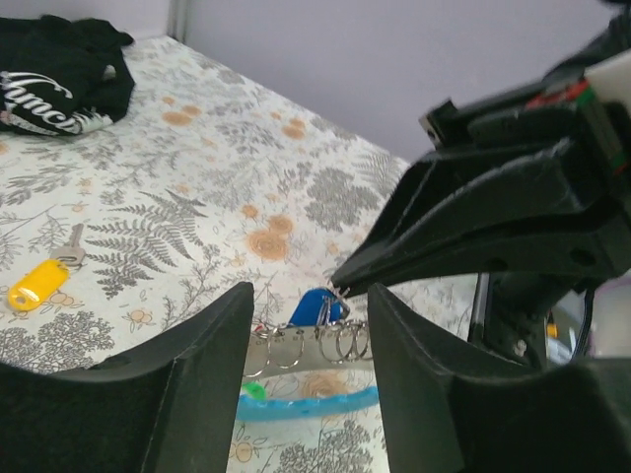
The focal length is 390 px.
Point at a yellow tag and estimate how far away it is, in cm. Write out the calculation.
Pixel: (46, 278)
Edges: (28, 274), (47, 297)
Size in the image = √((47 − 28)² + (297 − 274)²) = 30 px
Physical size ≈ 2.1 cm
Distance from the camera = focal length × physical size ÷ size in the image = 390 × 2.1 ÷ 30 = 27.3 cm
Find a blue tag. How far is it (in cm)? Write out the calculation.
Pixel: (310, 310)
Edges: (297, 306), (343, 306)
Size in the image = 343 − 297 = 46 px
Physical size ≈ 2.5 cm
Distance from the camera = focal length × physical size ÷ size in the image = 390 × 2.5 ÷ 46 = 21.2 cm
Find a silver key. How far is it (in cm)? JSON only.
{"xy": [71, 253], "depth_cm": 32.4}
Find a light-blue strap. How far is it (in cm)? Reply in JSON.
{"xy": [272, 409], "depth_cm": 24.8}
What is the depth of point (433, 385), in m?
0.07
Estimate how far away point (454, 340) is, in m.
0.09
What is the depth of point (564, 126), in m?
0.11
